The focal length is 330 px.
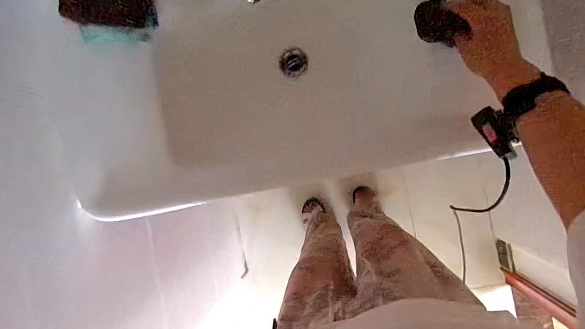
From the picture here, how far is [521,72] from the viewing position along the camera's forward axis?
1.245ft

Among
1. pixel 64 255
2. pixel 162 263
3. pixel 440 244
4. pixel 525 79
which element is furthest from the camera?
pixel 440 244

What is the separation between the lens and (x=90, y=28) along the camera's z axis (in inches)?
26.76

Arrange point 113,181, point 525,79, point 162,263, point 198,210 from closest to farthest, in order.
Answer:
point 525,79
point 113,181
point 162,263
point 198,210

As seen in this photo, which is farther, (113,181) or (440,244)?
(440,244)

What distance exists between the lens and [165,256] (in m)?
0.833

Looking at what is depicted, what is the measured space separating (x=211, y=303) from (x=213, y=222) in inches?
10.16

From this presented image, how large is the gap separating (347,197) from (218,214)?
0.509m

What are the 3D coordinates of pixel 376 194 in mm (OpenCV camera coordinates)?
(345, 126, 1322)

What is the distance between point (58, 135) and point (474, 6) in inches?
28.72

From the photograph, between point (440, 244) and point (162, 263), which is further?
point (440, 244)

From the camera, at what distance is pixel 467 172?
1259 millimetres

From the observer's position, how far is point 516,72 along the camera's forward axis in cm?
38.4

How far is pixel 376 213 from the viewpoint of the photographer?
51.30 inches

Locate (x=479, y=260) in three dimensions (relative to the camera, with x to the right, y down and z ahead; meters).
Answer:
(0.802, 0.412, 1.349)

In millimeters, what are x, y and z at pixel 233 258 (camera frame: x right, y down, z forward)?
(-230, 375, 1321)

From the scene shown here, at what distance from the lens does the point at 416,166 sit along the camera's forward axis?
4.399 feet

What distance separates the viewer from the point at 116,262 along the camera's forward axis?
2.257 ft

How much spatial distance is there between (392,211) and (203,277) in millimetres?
806

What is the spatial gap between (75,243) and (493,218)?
4.518 ft

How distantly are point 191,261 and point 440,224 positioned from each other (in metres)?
0.987

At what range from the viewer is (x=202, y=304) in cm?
100.8
